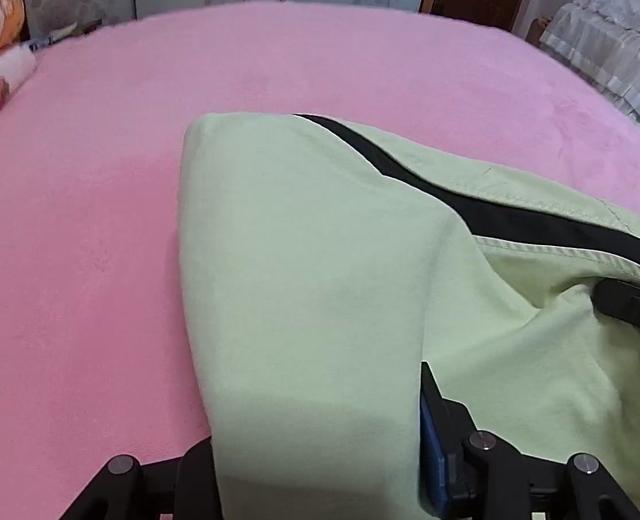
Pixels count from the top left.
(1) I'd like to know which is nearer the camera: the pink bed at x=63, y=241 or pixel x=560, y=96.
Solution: pink bed at x=63, y=241
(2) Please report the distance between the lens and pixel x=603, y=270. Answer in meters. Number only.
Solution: 0.145
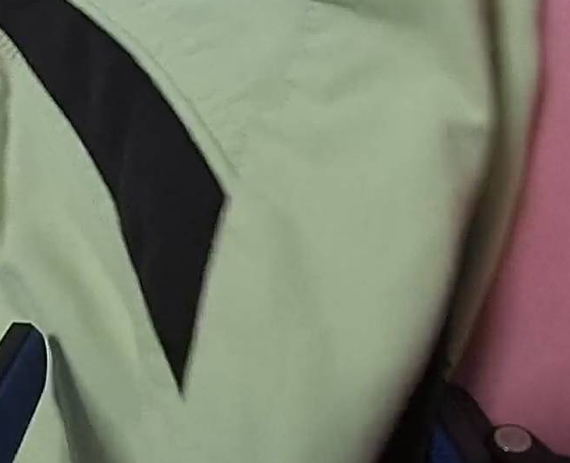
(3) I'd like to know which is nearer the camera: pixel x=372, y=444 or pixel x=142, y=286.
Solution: pixel x=372, y=444
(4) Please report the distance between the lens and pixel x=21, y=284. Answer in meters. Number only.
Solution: 0.120
